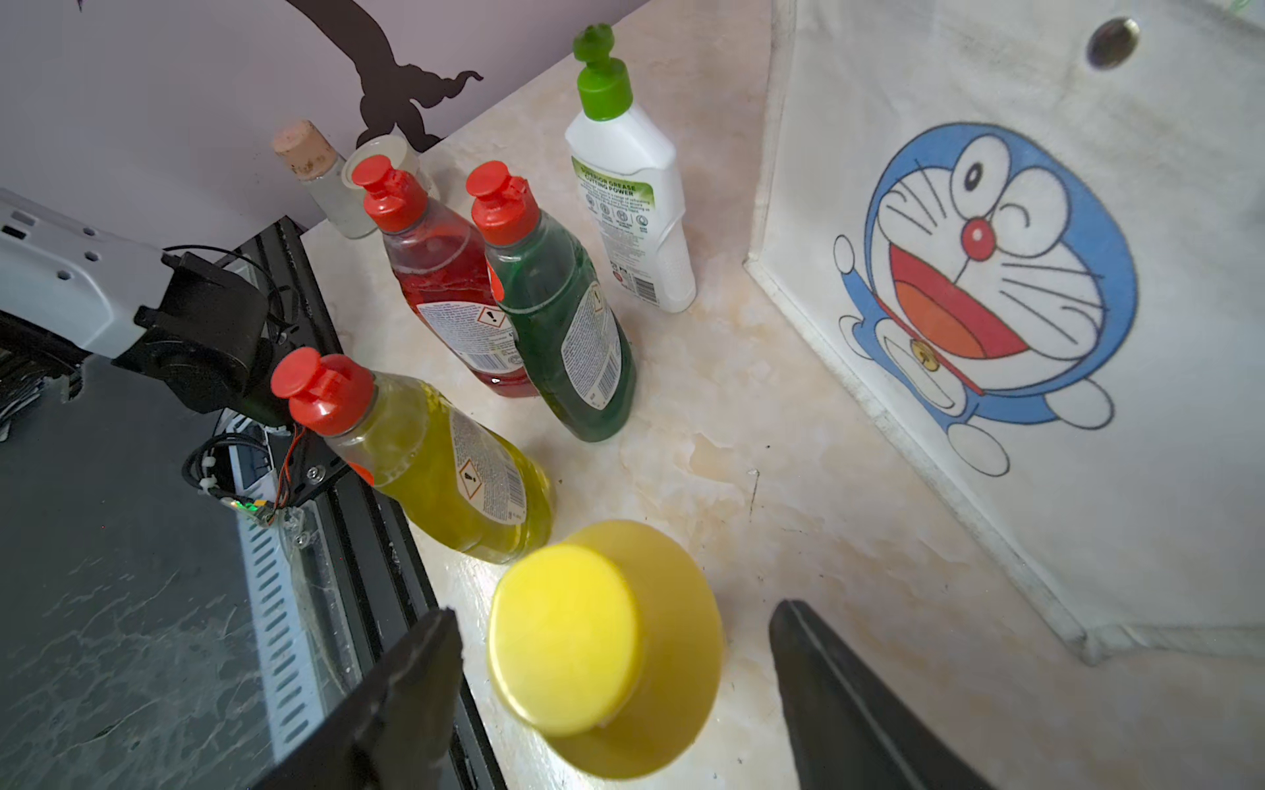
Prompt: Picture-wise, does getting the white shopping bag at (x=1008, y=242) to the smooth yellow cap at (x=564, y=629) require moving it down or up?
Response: down

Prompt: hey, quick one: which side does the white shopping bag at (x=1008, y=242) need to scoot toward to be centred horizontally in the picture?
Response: left

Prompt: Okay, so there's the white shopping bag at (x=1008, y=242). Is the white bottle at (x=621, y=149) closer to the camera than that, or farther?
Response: farther

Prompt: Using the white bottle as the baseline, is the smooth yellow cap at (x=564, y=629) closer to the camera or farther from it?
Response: closer

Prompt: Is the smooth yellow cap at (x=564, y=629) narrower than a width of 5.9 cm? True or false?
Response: true

